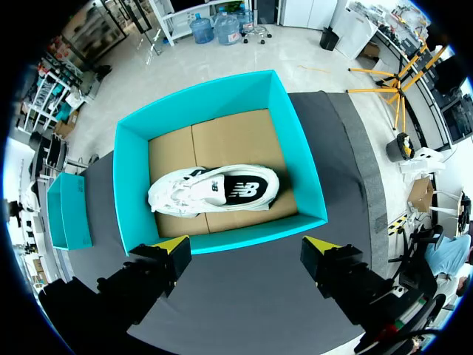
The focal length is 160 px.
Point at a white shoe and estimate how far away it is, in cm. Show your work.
Pixel: (186, 192)
Edge pixels: (211, 168), (215, 212)
Size in pixels = √((215 − 211)² + (212 − 168)²) = 44 px
Real size ≈ 7.6 cm
Distance = focal length × real size / size in pixels = 160 × 7.6 / 44 = 27.6 cm
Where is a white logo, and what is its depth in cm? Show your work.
Pixel: (247, 190)
Edge pixels: (233, 189), (256, 189)
Size in pixels = 256 − 233 = 23 px
Real size ≈ 4.7 cm
Distance = focal length × real size / size in pixels = 160 × 4.7 / 23 = 32.7 cm
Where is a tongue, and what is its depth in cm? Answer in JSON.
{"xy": [209, 190], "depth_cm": 26.3}
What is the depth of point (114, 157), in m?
0.240
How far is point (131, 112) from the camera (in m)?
1.308
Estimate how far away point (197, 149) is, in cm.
37.1
